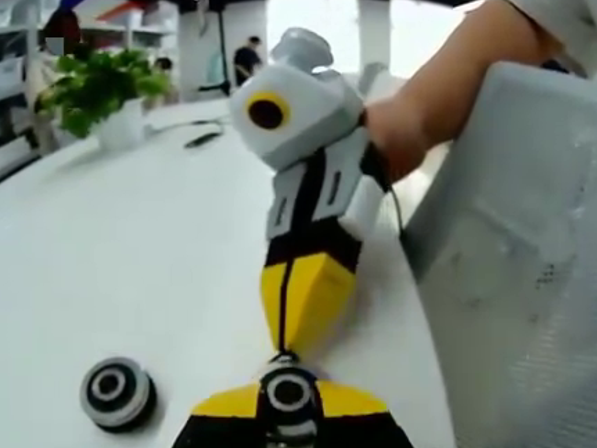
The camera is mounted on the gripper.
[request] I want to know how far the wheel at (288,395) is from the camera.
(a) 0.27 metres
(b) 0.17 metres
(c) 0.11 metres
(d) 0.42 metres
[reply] (c)
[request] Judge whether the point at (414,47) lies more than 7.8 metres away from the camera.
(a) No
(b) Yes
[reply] (a)
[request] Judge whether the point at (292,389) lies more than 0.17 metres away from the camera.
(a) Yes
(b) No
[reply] (b)
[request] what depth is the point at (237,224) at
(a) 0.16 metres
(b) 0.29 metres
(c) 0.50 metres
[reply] (b)
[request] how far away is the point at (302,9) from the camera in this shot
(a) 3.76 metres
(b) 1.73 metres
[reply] (a)
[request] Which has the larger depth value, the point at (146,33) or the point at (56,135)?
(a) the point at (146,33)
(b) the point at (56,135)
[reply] (a)
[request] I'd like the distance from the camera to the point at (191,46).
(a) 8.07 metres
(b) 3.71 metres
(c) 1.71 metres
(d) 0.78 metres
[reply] (b)
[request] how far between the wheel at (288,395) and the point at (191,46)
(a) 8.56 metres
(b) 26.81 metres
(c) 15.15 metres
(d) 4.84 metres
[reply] (d)
